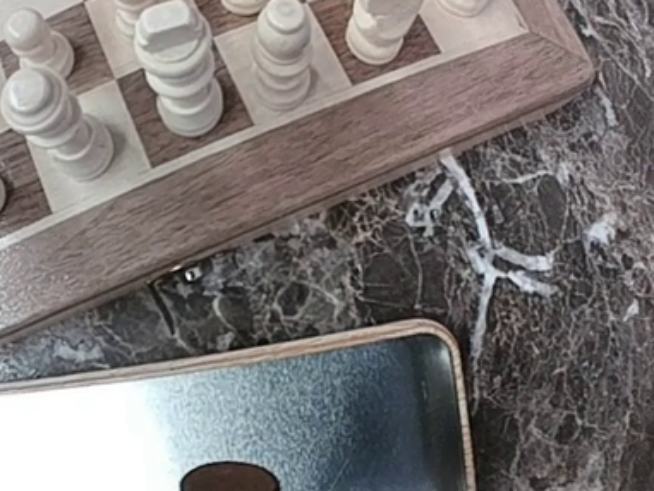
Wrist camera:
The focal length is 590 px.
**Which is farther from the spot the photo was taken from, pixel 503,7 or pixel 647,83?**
Pixel 647,83

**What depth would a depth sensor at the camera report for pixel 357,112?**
164 mm

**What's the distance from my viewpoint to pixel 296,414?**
174 mm

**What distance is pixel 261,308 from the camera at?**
178 mm

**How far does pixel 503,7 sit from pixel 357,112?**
64 mm

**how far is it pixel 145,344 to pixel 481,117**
122 mm

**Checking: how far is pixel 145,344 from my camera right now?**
172 mm

